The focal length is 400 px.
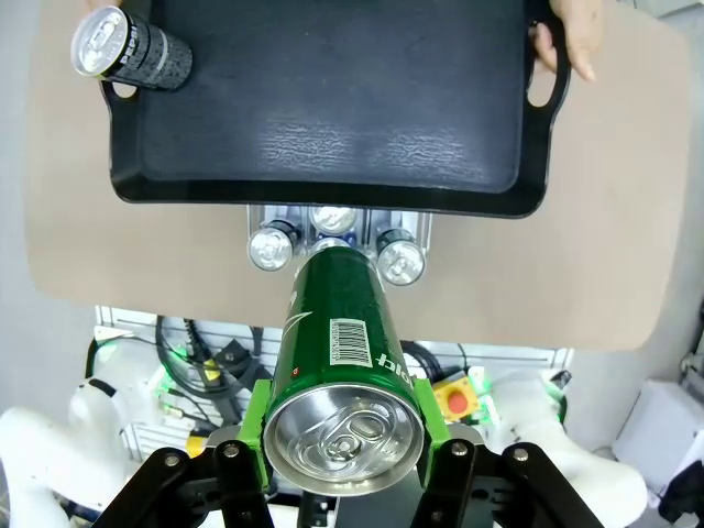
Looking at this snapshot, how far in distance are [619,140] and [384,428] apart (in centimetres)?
62.3

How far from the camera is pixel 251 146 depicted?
0.335 metres

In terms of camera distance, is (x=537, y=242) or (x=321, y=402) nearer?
(x=321, y=402)

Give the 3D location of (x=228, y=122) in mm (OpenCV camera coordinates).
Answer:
(-111, -134, 329)

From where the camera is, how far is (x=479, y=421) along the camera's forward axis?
0.756m

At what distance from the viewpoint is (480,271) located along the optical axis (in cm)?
57.2

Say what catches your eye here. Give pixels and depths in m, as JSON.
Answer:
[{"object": "green can", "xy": [339, 353], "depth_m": 0.112}, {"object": "tray", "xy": [330, 120], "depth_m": 0.326}]

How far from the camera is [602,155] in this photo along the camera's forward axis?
1.682 ft

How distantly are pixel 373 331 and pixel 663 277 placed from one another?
2.304 ft

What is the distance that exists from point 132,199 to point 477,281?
1.539 feet

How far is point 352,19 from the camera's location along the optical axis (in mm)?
296

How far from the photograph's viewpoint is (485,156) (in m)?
0.331

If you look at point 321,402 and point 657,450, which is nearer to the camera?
point 321,402

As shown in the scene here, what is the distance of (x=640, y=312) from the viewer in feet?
1.918

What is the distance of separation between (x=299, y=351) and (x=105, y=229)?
0.605 meters

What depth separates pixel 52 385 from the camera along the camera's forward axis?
67.91 inches

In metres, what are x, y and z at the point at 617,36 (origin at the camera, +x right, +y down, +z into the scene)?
(0.419, -0.373, 0.453)

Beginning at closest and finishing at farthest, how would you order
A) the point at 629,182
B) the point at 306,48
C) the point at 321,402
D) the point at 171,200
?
the point at 321,402 < the point at 306,48 < the point at 171,200 < the point at 629,182
